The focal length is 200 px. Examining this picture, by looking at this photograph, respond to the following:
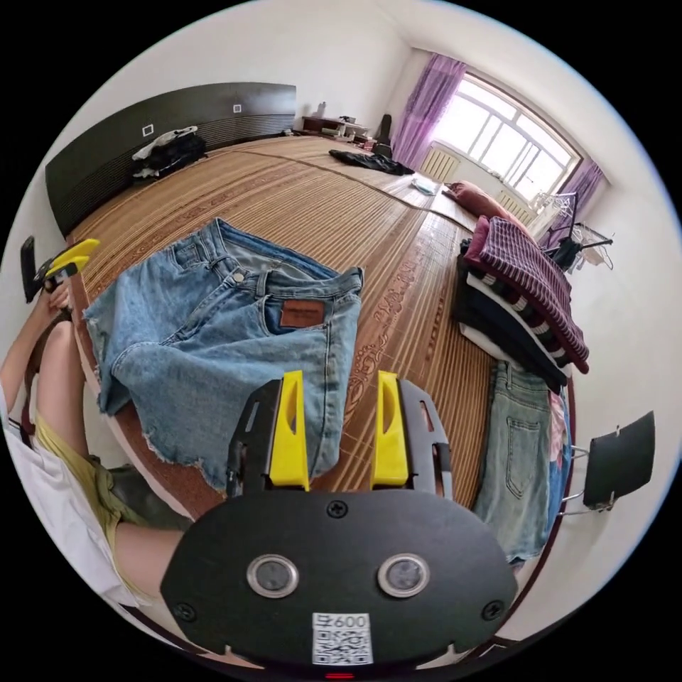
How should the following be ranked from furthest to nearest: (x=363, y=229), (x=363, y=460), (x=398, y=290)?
(x=363, y=229), (x=398, y=290), (x=363, y=460)

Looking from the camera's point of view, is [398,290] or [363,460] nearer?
[363,460]

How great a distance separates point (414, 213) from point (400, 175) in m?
0.728

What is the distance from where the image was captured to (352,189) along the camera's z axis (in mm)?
689

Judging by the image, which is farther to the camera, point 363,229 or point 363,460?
point 363,229

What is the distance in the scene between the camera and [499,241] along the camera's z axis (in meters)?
0.346

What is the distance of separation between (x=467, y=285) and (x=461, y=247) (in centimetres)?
19.8

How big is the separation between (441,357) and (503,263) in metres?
0.240

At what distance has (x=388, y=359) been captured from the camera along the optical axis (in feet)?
1.113

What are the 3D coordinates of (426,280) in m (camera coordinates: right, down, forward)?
(0.219, -0.180, 0.467)

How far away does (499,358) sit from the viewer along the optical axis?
0.417 metres

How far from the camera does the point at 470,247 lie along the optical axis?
361mm

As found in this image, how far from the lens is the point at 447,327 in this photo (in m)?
0.410

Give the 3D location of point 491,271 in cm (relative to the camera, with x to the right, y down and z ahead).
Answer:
(32.0, -16.9, 33.6)

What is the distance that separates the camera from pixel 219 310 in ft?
1.002

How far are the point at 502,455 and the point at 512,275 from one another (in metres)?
0.364

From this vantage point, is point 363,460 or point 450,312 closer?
point 363,460

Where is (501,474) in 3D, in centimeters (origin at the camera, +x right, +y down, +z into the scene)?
(31.1, 24.0, 26.5)

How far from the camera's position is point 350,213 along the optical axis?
0.587 meters

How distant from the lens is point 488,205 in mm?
840

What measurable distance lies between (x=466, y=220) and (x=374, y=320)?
919 millimetres

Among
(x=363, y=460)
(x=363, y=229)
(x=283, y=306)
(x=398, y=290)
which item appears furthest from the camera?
(x=363, y=229)

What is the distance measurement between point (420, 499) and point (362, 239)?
0.606m
